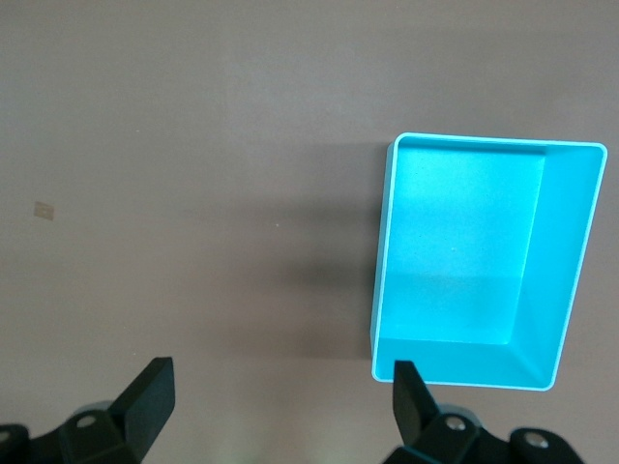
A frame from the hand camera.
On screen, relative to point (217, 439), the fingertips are higher.
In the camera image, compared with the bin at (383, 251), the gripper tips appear lower.
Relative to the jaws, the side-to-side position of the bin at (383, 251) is 4.1 inches right.
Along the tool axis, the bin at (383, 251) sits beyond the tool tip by 12.1 inches.
